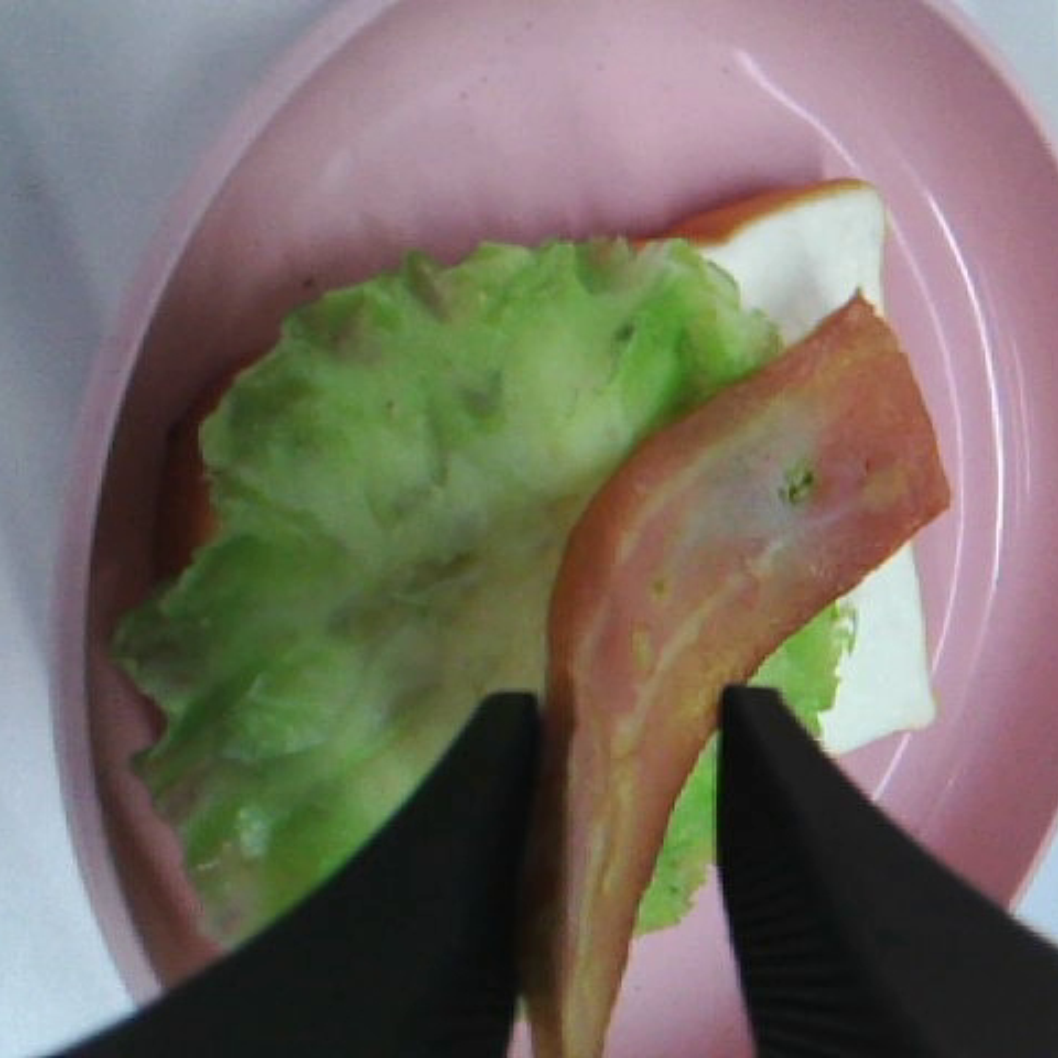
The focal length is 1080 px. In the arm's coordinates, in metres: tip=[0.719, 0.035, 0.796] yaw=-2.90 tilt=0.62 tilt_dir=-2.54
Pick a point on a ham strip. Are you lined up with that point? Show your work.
Ham strip: at (752, 508)
Spot straight below the gripper: (623, 766)
Gap right in the picture ≈ 0.038 m
Gap up in the picture ≈ 0.021 m
Picture right, in the arm's axes = (cos(yaw), sin(yaw)) = (cos(-2.90), sin(-2.90)) = (-0.971, -0.239)
Picture up, in the arm's axes = (-sin(yaw), cos(yaw)) = (0.239, -0.971)
Move = gap right × picture right + gap up × picture up = 0.038 × (-0.971, -0.239) + 0.021 × (0.239, -0.971) = (-0.032, -0.029) m
New position = tip + move = (0.719, 0.035) + (-0.032, -0.029) = (0.687, 0.006) m
Length of the move = √((-0.032)² + (-0.029)²) = 0.043 m
Lined up (within 0.02 m)? 0.043 ≥ 0.02, so no
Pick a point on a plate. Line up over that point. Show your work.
Plate: at (439, 126)
Spot straight below the gripper: (623, 766)
Gap right in the picture ≈ 0.006 m, ignoring height (the point only appears left of the landing spot because of the viewpoint)
Gap up in the picture ≈ 0.076 m
Picture right, in the arm's axes = (cos(yaw), sin(yaw)) = (cos(-2.90), sin(-2.90)) = (-0.971, -0.239)
Picture up, in the arm's axes = (-sin(yaw), cos(yaw)) = (0.239, -0.971)
Move = gap right × picture right + gap up × picture up = 0.006 × (-0.971, -0.239) + 0.076 × (0.239, -0.971) = (0.012, -0.075) m
New position = tip + move = (0.719, 0.035) + (0.012, -0.075) = (0.731, -0.040) m
Length of the move = √(0.012² + (-0.075)²) = 0.076 m
Lined up already (within 0.02 m)? 0.076 ≥ 0.02, so no
